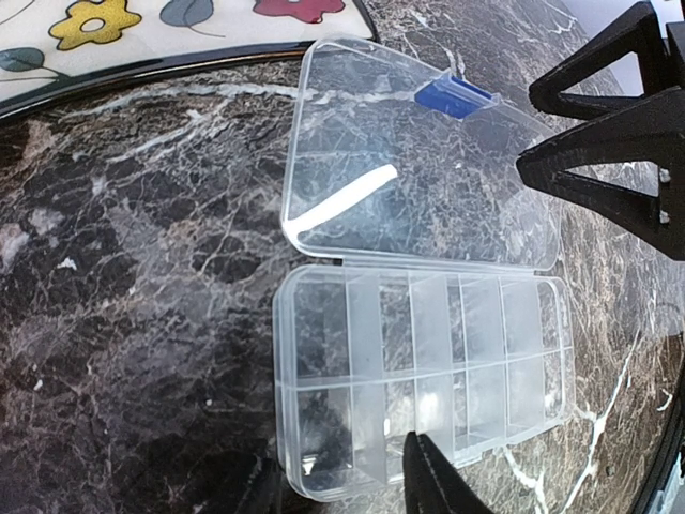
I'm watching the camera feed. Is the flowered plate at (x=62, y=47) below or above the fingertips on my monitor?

above

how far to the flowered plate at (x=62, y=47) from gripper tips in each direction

left 9.2 centimeters, then up 11.6 centimeters, then forward 4.1 centimeters

